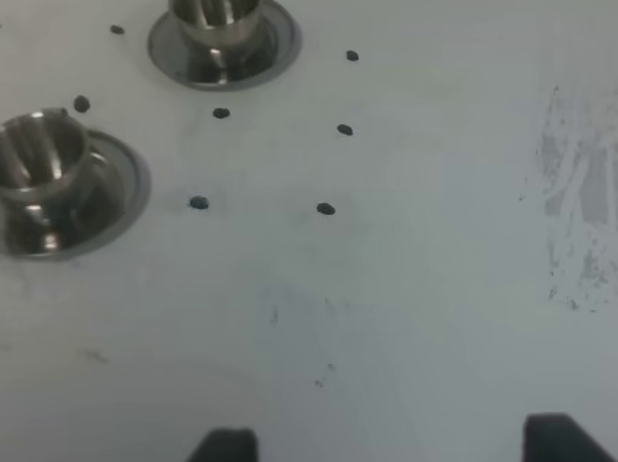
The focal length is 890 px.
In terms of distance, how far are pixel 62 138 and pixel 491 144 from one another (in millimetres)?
236

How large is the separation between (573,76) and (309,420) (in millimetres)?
282

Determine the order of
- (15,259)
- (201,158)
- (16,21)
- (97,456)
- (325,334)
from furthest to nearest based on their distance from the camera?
(16,21) → (201,158) → (15,259) → (325,334) → (97,456)

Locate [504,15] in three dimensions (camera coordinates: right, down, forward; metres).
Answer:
(0.129, -0.143, 0.587)

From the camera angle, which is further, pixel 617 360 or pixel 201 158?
pixel 201 158

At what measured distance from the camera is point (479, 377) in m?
0.408

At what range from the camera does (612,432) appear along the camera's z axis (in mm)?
387

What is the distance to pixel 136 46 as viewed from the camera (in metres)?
0.582

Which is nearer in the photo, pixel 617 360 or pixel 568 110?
pixel 617 360

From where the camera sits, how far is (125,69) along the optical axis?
0.567 metres

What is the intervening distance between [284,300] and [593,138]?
0.206 m

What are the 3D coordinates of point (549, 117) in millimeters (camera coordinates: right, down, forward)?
(142, -67, 521)

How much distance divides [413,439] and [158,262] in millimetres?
162

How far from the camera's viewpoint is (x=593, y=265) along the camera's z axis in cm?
44.8

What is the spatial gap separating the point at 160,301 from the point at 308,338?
0.254ft

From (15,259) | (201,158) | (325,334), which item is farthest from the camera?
(201,158)

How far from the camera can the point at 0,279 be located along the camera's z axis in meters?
0.461

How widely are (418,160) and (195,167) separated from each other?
0.126m

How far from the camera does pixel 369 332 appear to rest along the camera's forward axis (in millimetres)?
428

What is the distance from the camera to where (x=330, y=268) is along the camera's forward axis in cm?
45.5

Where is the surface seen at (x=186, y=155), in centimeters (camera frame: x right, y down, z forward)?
(-7.0, -4.3, 51.5)

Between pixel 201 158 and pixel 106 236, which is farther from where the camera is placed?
pixel 201 158

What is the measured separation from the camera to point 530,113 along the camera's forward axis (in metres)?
0.523
